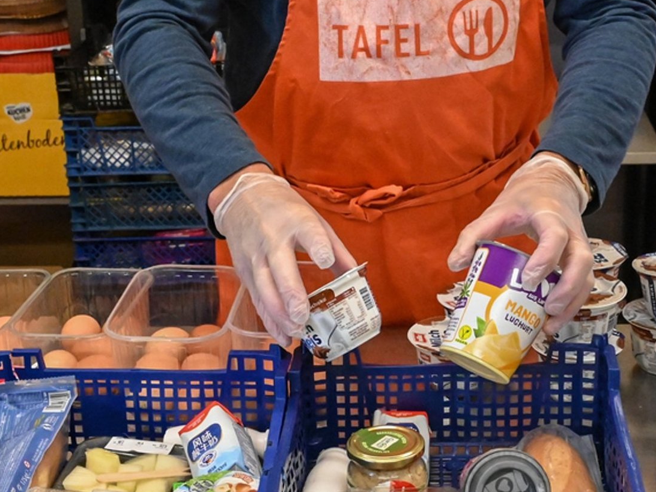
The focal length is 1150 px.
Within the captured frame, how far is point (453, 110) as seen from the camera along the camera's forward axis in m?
1.64

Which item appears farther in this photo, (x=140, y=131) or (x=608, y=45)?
(x=140, y=131)

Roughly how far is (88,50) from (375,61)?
1681 millimetres

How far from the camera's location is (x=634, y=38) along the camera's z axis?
4.90 feet

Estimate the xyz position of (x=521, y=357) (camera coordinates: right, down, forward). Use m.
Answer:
(0.20, 0.11, 1.16)

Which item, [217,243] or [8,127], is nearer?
[217,243]

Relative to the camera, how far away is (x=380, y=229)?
5.64 feet

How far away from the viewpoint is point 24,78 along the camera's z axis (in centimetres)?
322

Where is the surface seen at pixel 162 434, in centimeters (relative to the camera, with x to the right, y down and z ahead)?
(-20, 23, 139)

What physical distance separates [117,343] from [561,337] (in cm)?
59

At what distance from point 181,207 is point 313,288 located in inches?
63.3

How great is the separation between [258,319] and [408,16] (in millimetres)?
480

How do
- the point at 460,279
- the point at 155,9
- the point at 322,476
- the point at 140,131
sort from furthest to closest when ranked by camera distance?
the point at 140,131 > the point at 460,279 > the point at 155,9 > the point at 322,476

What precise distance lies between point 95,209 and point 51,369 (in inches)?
72.8

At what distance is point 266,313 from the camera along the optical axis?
123 cm

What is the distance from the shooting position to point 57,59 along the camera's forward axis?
9.98ft

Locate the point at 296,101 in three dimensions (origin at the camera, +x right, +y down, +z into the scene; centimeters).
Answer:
(-4, -20, 164)

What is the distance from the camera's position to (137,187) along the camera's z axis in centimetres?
317

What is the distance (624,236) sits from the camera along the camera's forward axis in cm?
386

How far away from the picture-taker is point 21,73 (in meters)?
3.25

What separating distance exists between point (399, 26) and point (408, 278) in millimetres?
380

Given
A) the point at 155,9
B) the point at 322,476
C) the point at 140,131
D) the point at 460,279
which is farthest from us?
the point at 140,131

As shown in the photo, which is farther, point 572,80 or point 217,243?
point 217,243
